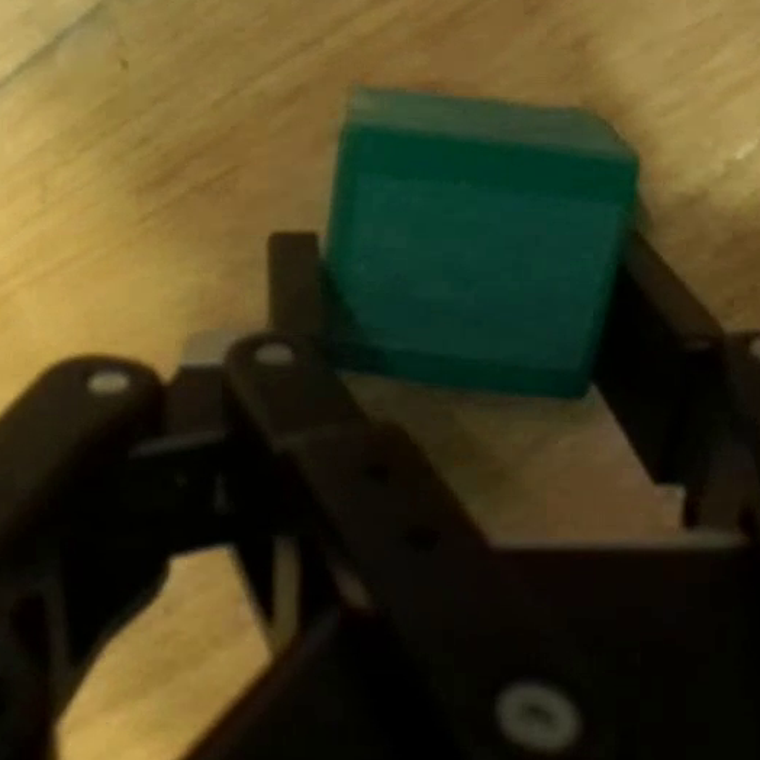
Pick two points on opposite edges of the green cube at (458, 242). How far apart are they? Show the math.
True span ≈ 4.1 cm
Opposite edges: (328, 227), (620, 261)
Span in pixels = √((620 − 328)² + (261 − 227)²) = 294 px
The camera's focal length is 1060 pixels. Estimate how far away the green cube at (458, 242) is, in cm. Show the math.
Distance = focal length × true span / span in pixels = 1060 × 4.1 / 294 = 14.8 cm
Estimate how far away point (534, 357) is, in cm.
15.3
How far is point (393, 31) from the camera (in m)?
0.20
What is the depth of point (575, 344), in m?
0.15
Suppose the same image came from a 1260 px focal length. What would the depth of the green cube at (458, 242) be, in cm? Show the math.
Distance = focal length × true span / span in pixels = 1260 × 4.1 / 294 = 17.6 cm
